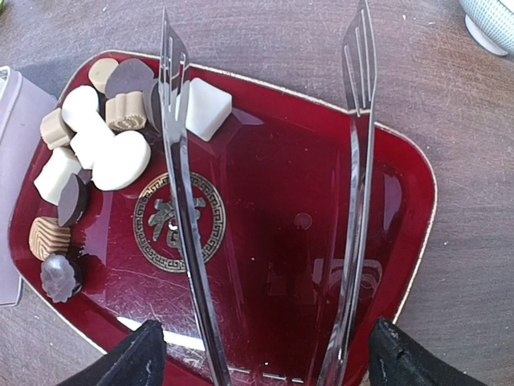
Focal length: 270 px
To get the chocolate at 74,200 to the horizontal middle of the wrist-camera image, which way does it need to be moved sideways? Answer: right
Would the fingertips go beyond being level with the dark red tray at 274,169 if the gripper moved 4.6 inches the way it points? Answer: yes
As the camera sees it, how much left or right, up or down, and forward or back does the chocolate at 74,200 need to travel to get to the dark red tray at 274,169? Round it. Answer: right: 5 inches / up: 1 inch / forward: 0 inches
